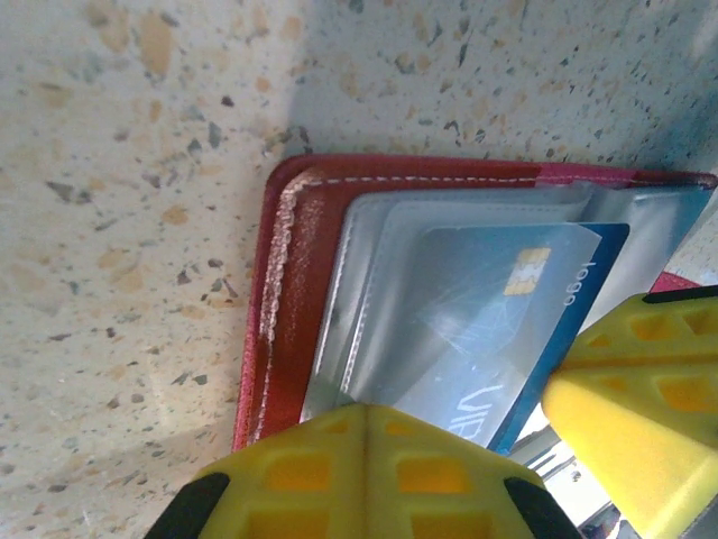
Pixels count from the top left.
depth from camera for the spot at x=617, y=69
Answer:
The depth is 0.090 m.
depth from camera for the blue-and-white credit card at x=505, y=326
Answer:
The depth is 0.108 m.
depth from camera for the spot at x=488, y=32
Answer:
The depth is 0.067 m.
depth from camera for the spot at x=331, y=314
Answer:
The depth is 0.074 m.
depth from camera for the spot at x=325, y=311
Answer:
The depth is 0.073 m.
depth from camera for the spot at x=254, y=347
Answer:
The depth is 0.071 m.
